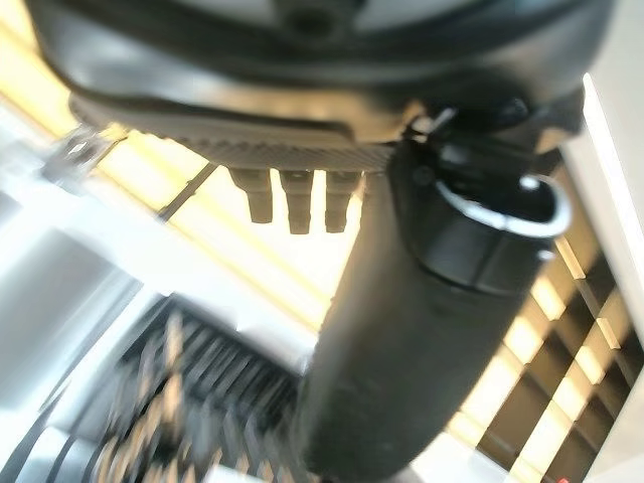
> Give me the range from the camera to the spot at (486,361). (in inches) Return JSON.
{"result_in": 2.7}
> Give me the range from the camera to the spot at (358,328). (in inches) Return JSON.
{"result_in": 2.7}
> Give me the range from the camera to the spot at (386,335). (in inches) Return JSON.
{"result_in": 2.6}
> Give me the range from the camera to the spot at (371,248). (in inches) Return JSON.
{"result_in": 2.4}
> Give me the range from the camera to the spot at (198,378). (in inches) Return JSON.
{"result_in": 14.0}
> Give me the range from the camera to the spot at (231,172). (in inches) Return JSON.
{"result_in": 3.7}
